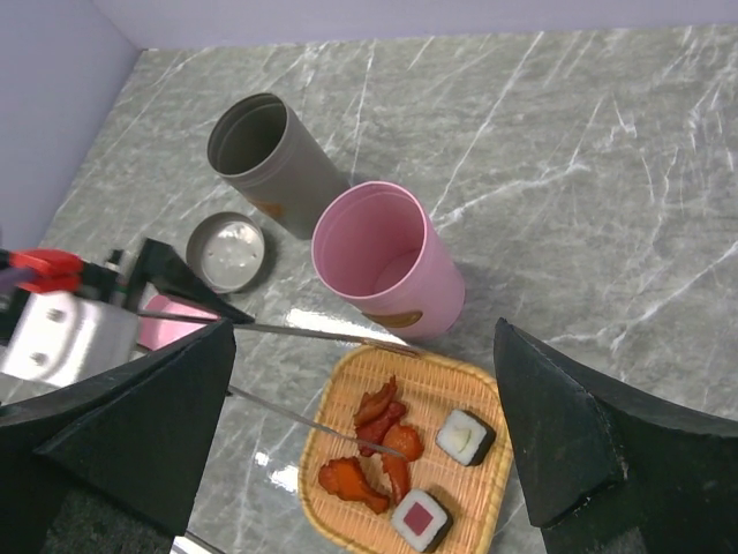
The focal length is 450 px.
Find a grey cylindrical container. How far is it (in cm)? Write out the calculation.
Pixel: (306, 179)
Opposite edges: (247, 199), (307, 130)
Span in pixels = √((307 - 247)² + (199 - 130)²) = 91 px
Physical span ≈ 9.9 cm
Depth = focal length × physical span / span in pixels = 450 × 9.9 / 91 = 49.0 cm
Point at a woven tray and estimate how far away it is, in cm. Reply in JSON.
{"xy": [436, 386], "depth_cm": 45.4}
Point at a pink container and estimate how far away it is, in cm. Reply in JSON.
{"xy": [381, 254], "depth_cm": 50.6}
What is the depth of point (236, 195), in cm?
67.0
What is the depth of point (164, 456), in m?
0.102
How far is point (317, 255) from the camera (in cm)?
39.8
